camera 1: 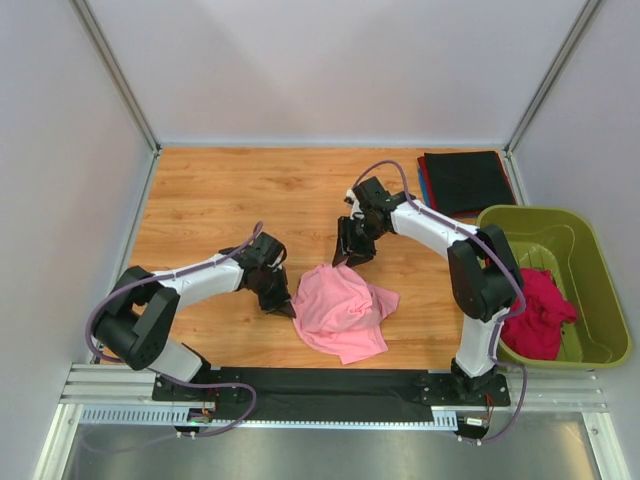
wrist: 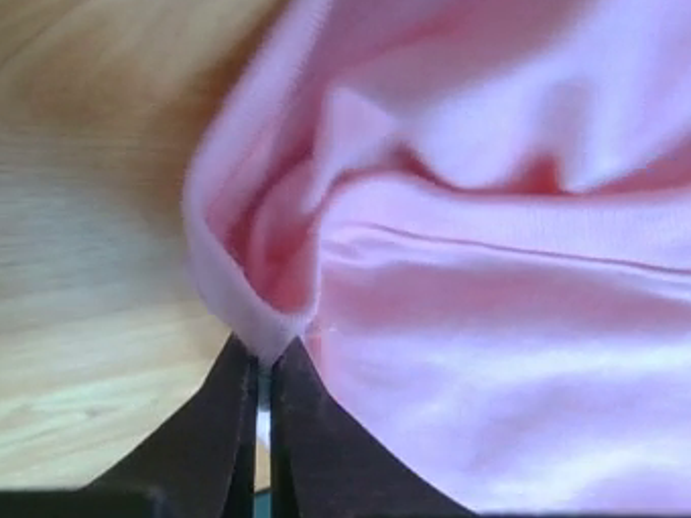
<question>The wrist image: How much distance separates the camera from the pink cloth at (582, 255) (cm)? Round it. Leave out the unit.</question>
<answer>16</answer>
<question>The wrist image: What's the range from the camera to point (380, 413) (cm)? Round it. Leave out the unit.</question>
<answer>18</answer>
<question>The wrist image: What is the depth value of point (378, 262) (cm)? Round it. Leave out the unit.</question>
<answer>15</answer>
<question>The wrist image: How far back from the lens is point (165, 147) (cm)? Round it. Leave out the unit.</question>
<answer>12</answer>
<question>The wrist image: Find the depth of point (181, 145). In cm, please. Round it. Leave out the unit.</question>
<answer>12</answer>
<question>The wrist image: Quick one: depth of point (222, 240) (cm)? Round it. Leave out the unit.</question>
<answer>14</answer>
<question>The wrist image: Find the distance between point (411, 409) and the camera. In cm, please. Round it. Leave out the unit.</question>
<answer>18</answer>
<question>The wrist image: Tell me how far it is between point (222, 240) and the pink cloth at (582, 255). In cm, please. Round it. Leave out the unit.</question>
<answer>7</answer>
